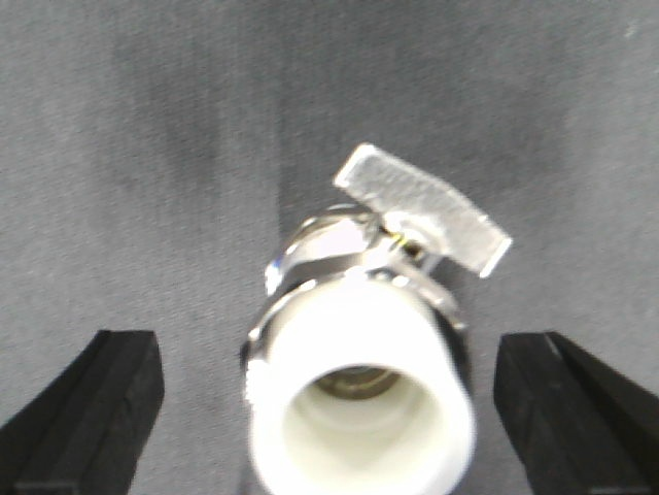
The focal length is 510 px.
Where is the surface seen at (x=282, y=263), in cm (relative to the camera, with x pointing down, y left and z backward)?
(0.9, 1.3, -14.1)

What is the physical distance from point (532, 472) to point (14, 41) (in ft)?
0.61

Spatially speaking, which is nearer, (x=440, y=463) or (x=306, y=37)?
(x=440, y=463)

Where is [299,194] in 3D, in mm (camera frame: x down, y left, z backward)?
(-12, 10, -170)

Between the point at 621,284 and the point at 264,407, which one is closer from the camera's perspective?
the point at 264,407

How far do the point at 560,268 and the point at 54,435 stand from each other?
0.16 meters

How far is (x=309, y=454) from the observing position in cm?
10.0

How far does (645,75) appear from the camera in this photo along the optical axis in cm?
15.9

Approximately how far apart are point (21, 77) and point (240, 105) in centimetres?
7.2

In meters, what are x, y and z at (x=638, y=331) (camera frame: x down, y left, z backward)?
(0.036, -0.110, -0.182)

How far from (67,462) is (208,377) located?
119 millimetres

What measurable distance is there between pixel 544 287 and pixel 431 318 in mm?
93

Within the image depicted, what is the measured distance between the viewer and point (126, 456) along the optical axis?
9.1 centimetres

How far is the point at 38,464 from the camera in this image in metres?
0.07

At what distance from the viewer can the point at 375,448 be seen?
0.345 feet

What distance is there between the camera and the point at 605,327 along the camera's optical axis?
0.595 ft

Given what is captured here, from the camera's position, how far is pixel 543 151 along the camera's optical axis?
0.543 ft

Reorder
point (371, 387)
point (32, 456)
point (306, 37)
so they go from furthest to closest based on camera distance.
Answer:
1. point (306, 37)
2. point (371, 387)
3. point (32, 456)

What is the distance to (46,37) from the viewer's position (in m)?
0.16

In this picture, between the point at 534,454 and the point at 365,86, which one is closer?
the point at 534,454

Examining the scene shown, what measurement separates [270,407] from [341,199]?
0.10 m

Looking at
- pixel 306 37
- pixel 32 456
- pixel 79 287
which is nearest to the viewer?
pixel 32 456

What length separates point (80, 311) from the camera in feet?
0.60
